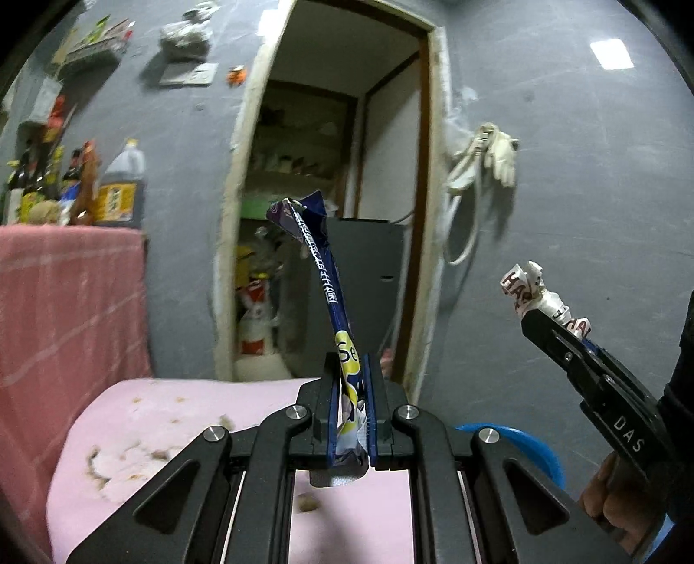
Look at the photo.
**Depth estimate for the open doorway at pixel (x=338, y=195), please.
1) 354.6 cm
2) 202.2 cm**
2)

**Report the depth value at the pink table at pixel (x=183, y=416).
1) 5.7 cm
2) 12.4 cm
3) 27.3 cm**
3)

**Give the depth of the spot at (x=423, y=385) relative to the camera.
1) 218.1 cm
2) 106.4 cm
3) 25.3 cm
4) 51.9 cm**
2)

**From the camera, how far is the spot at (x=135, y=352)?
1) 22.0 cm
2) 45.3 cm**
2)

